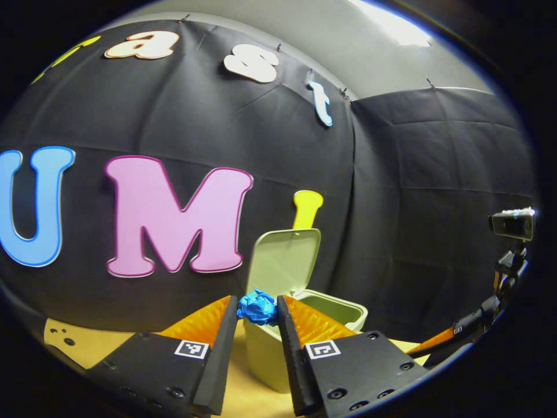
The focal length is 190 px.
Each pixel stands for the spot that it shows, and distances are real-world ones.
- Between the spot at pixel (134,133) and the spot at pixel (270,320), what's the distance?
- about 43 centimetres
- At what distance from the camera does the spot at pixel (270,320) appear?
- about 12 centimetres
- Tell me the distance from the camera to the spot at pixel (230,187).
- about 43 centimetres
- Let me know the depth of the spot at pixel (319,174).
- about 67 centimetres
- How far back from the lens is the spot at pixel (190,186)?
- about 38 centimetres
